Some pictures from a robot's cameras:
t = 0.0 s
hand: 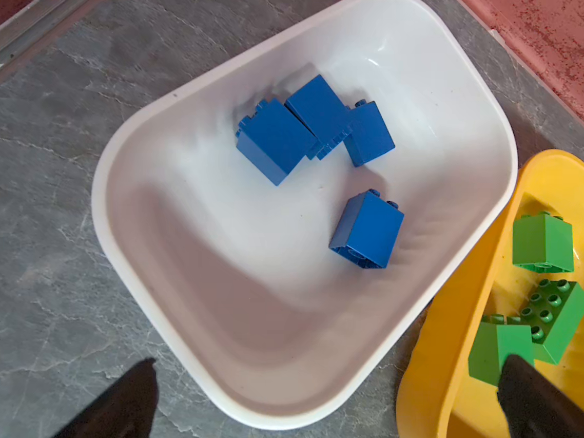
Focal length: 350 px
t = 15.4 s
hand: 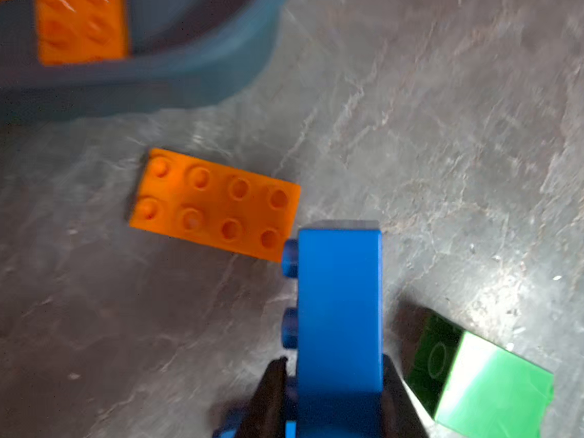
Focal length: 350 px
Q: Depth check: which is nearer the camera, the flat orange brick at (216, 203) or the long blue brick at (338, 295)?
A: the long blue brick
